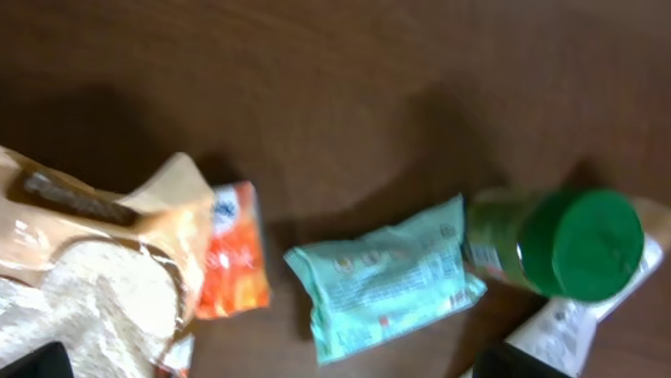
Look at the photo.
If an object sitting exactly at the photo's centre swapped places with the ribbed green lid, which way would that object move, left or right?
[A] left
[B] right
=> B
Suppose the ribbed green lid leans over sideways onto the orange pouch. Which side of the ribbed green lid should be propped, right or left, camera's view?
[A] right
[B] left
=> B
